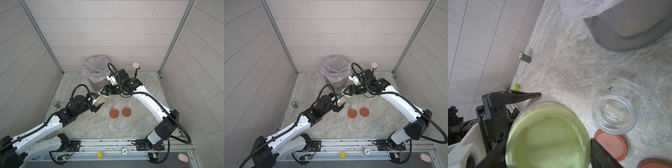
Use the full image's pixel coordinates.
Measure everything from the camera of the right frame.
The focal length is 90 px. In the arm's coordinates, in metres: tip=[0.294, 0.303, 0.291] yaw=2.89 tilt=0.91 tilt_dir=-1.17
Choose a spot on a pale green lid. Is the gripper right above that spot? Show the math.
Pale green lid: at (547, 138)
Going straight down, the gripper lands at: (549, 141)
Offset right in the picture ≈ 0.001 m
Offset up in the picture ≈ 0.005 m
Picture right, in the arm's axes = (cos(yaw), sin(yaw)) = (cos(2.89), sin(2.89)) = (-0.969, 0.249)
Picture up, in the arm's axes = (-sin(yaw), cos(yaw)) = (-0.249, -0.969)
Move = offset right × picture right + offset up × picture up = 0.001 × (-0.969, 0.249) + 0.005 × (-0.249, -0.969) = (-0.002, -0.005) m
Goal = tip + move = (0.294, 0.303) + (-0.002, -0.005) = (0.292, 0.298) m
Distance to move = √((-0.002)² + (-0.005)²) = 0.005 m
Lined up (within 0.02 m)? 0.005 < 0.02, so yes
